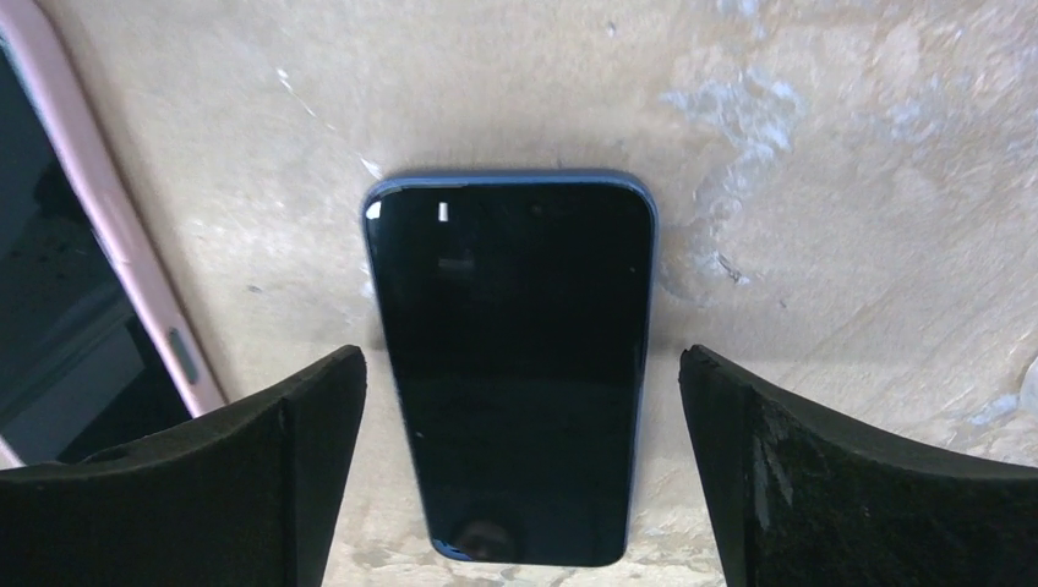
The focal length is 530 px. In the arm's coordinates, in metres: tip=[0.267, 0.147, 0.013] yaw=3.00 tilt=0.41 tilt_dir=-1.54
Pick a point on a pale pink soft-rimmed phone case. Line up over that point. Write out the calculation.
Pale pink soft-rimmed phone case: pixel (41, 64)
Going straight down, the gripper lands at: (523, 356)
Gap right in the picture ≈ -0.102 m
Gap up in the picture ≈ 0.075 m
Picture right, in the arm's axes = (cos(yaw), sin(yaw)) = (cos(3.00), sin(3.00)) = (-0.990, 0.141)
Picture up, in the arm's axes = (-sin(yaw), cos(yaw)) = (-0.141, -0.990)
Move = gap right · picture right + gap up · picture up = -0.102 · (-0.990, 0.141) + 0.075 · (-0.141, -0.990) = (0.090, -0.089) m
New position = tip + move = (0.267, 0.147) + (0.090, -0.089) = (0.357, 0.058) m
Distance to move = √(0.090² + (-0.089)²) = 0.127 m
Lined up already (within 0.02 m)? 0.127 ≥ 0.02, so no
